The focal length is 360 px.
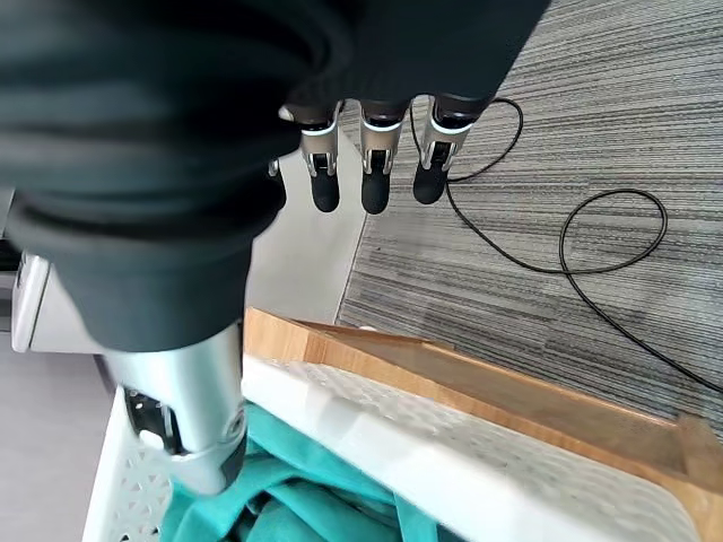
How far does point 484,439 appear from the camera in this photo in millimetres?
102

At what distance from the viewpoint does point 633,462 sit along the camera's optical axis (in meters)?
0.14

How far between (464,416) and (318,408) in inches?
3.33

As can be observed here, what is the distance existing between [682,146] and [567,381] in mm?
361

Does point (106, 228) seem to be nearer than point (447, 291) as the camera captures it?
Yes

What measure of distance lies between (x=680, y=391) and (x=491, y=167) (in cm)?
44.5

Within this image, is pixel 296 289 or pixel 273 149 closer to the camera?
pixel 273 149

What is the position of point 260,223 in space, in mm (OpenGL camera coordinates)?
(-15, 12, -65)

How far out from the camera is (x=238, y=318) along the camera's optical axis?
0.08m

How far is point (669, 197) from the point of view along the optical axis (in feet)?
1.59

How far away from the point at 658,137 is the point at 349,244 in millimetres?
556

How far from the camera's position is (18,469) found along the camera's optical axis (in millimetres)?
372

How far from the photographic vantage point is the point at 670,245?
474 millimetres

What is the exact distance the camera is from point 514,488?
0.08m

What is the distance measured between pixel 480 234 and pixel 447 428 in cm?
61.2

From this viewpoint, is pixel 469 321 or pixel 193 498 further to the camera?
pixel 469 321

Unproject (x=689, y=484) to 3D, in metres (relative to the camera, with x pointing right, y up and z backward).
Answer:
(0.128, -0.073, -0.129)

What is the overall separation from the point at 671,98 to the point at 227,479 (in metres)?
0.72

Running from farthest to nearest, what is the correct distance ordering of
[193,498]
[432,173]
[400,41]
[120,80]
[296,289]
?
[296,289]
[193,498]
[432,173]
[400,41]
[120,80]

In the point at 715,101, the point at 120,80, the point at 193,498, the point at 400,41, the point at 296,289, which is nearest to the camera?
the point at 120,80

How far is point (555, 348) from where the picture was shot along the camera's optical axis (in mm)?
542

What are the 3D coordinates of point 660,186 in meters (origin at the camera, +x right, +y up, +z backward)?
(0.439, 0.140, -0.493)

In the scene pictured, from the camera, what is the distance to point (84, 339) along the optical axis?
0.51 meters
